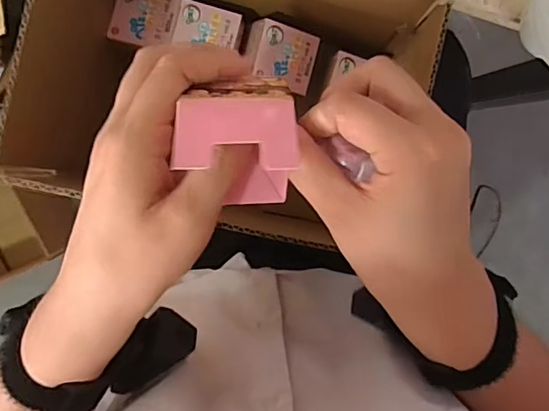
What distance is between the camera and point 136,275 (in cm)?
25.7

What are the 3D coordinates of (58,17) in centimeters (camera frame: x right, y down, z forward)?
(-15.6, -13.8, 39.0)

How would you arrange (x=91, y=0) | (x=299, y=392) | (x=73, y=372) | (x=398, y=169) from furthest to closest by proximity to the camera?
(x=91, y=0)
(x=299, y=392)
(x=73, y=372)
(x=398, y=169)

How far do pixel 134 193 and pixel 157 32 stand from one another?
11.44 inches

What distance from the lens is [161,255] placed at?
258 mm

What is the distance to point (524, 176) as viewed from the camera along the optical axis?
3.891 ft

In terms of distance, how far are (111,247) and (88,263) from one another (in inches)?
0.78

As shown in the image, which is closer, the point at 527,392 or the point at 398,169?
the point at 398,169

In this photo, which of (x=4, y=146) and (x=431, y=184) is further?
(x=4, y=146)

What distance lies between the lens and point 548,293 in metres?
1.215

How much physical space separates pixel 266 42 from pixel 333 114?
26.0 centimetres

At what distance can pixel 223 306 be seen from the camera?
0.450 m

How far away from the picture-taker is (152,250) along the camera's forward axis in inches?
10.12

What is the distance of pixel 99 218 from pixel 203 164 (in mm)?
64

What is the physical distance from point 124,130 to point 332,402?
7.70 inches

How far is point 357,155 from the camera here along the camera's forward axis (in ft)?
0.849

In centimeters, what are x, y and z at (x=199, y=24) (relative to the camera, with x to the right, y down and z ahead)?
(-6.9, -17.2, 48.9)

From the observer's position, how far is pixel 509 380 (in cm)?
33.6

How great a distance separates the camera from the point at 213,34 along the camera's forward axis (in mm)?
489

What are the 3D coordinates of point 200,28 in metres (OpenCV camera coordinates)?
(-0.068, -0.168, 0.489)

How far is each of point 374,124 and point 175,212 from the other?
0.105m

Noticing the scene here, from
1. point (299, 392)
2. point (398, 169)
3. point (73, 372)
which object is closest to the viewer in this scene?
point (398, 169)

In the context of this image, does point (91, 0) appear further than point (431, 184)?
Yes
